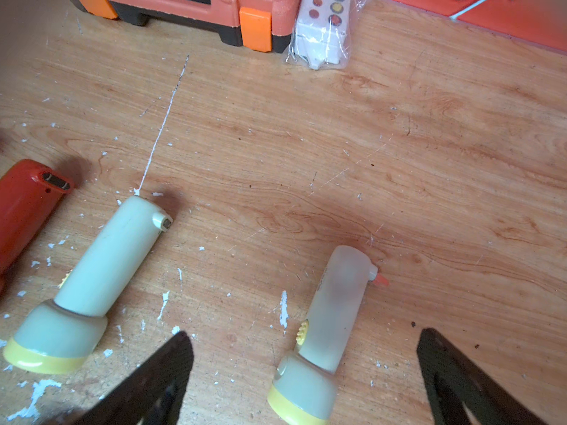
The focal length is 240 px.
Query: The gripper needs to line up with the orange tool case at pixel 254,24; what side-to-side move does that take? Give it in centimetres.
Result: left: 5.9 cm
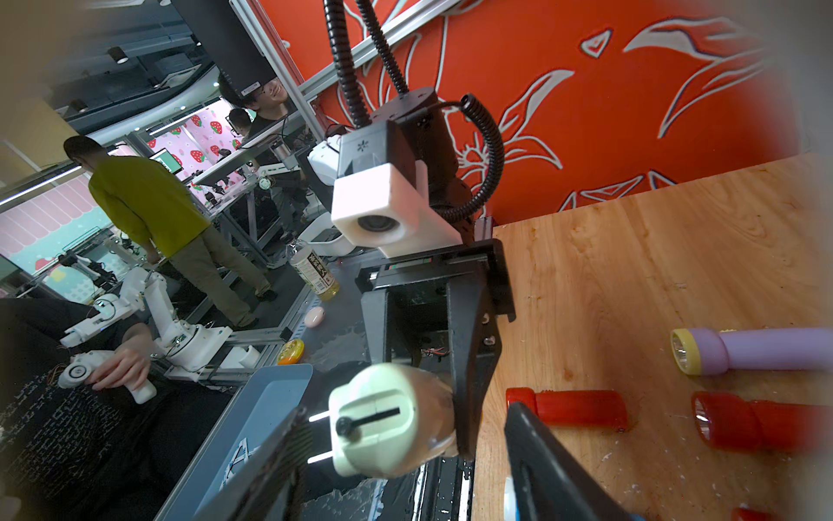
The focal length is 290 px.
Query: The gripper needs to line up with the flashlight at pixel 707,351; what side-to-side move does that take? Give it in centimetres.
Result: right: 30.9 cm
